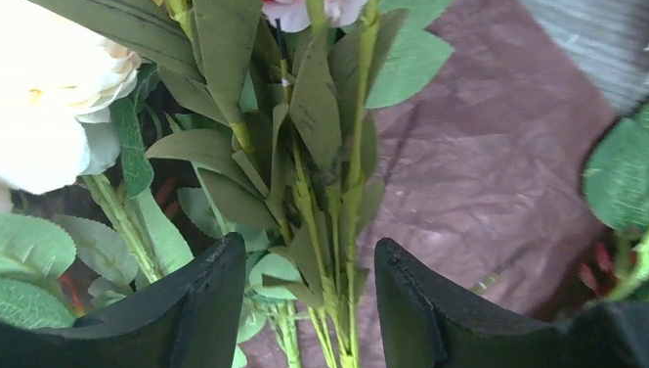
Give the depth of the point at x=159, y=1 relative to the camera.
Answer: 3.7 inches.
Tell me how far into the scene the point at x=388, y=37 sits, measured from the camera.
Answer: 4.2 inches.
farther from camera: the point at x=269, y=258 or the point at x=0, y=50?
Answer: The point at x=269, y=258.
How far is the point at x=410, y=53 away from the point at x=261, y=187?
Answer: 2.6 inches.
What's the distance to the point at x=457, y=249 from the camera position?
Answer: 7.2 inches.
